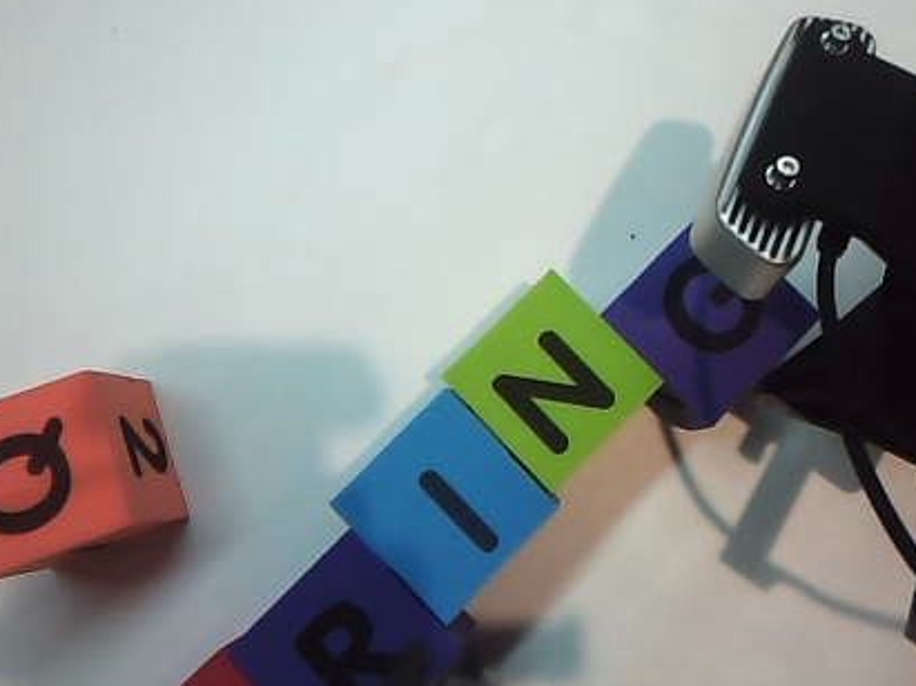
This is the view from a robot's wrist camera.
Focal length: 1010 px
Is the x-value of the purple end block at (709, 341) larger than that of the blue block at (442, 504) in the image? -> Yes
In a Ken Burns effect going from the blue block at (442, 504) to the orange block at (56, 466), does the view drift right or left? -> Left
If the orange block at (56, 466) is struck on the side facing away from the purple end block at (709, 341), which way does it get knocked from the camera's view, right or left? -> Right
